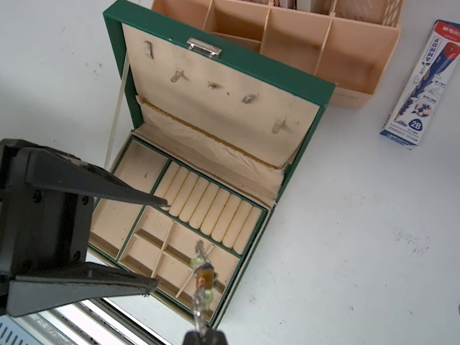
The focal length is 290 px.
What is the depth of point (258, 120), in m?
0.309
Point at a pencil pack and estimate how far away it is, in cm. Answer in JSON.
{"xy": [425, 83], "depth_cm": 41.9}
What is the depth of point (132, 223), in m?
0.411
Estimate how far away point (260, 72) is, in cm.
25.0
